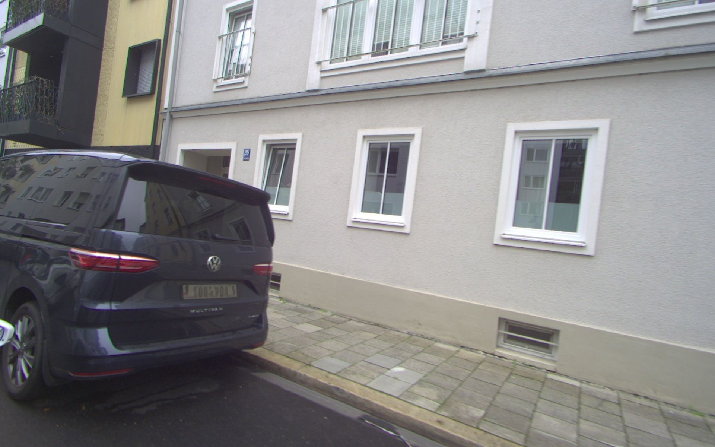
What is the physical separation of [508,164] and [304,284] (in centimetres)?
387

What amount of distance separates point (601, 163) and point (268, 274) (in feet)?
13.4

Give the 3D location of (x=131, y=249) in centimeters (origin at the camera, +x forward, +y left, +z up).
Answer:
(254, 157, -11)

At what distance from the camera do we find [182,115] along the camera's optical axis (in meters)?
8.87

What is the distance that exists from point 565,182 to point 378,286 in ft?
19.2

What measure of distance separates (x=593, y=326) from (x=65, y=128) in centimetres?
1358

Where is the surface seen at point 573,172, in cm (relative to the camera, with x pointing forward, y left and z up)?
(862, -502, 138)

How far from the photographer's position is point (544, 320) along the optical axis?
182 inches

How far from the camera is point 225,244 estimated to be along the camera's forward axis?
3.32m

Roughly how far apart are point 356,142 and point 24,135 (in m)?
10.5

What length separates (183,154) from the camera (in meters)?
8.92

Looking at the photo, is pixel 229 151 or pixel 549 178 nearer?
pixel 549 178

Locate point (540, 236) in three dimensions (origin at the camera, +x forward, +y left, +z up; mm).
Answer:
(4768, -2358, -41)

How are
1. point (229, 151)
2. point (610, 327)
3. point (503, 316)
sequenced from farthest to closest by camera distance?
point (229, 151), point (503, 316), point (610, 327)

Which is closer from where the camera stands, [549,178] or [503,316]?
[503,316]

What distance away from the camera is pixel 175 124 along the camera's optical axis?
29.8ft

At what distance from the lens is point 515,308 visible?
483cm

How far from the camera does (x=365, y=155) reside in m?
6.19

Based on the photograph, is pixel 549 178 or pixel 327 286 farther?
pixel 327 286

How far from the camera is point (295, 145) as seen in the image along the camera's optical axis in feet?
24.1

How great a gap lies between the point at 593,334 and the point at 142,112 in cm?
1113

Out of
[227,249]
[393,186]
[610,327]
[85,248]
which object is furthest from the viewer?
[393,186]

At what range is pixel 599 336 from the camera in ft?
14.1
